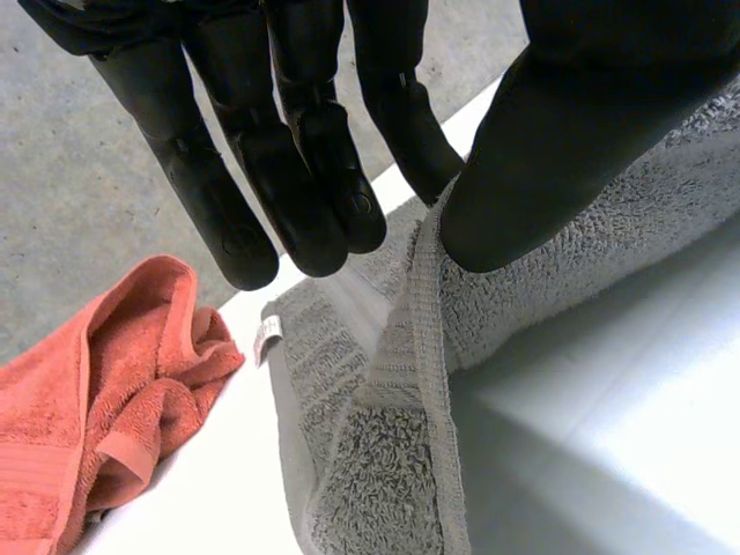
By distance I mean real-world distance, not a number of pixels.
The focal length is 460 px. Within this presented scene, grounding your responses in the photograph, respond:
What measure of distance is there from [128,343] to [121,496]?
0.362 feet

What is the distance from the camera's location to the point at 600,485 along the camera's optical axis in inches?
5.72

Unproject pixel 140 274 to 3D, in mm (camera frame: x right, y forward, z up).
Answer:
(-202, 395, 6)

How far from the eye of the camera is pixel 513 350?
0.654 feet

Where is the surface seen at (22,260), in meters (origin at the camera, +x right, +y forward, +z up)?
(-0.413, 0.533, 0.024)

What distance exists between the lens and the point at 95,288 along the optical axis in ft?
1.874

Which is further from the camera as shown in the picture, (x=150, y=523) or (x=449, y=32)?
(x=449, y=32)

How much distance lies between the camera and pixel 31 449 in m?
0.312

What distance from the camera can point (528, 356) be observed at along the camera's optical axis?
0.194m

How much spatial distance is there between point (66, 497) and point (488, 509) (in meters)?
0.282

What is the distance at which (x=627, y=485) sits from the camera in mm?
141

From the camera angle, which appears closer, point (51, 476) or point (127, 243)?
point (51, 476)

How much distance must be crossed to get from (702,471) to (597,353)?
0.054 meters

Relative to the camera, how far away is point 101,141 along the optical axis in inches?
20.75

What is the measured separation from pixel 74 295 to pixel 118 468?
32.6 cm

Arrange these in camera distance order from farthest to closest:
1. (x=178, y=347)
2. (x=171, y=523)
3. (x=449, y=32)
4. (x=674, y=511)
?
(x=449, y=32), (x=178, y=347), (x=171, y=523), (x=674, y=511)

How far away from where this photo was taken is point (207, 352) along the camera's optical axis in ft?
1.219

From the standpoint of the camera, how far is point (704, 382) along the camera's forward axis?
0.494 feet

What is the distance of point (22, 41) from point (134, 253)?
250 millimetres

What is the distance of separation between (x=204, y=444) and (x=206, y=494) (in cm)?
5.5

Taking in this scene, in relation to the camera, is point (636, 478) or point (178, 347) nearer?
point (636, 478)

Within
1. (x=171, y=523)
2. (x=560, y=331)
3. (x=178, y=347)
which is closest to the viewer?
(x=560, y=331)

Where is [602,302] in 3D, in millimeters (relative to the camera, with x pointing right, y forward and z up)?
(99, 193, -9)
